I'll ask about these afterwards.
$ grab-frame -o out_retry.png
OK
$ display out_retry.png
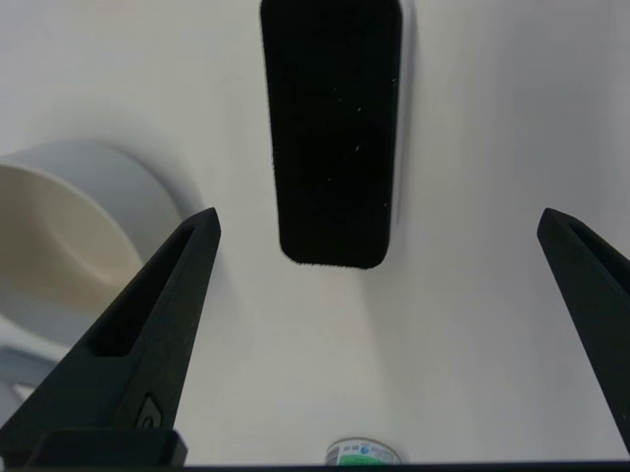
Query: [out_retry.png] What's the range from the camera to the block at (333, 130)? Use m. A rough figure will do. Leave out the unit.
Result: 0.21
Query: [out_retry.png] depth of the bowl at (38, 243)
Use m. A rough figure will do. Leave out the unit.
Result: 0.27
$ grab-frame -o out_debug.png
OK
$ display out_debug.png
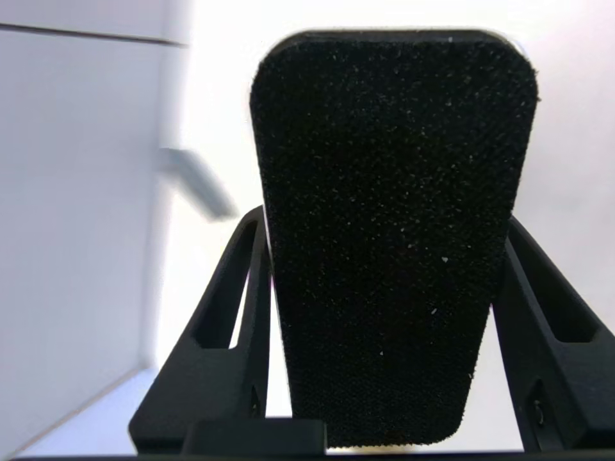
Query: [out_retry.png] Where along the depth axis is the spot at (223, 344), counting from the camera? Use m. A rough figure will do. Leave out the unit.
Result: 0.33
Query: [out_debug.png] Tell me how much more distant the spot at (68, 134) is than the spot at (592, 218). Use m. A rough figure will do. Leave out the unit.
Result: 0.07
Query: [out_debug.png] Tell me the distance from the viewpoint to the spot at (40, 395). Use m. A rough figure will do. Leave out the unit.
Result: 0.45
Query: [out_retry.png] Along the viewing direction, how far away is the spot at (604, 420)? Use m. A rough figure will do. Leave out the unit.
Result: 0.29
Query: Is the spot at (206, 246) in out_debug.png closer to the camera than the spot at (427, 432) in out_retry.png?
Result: Nope.
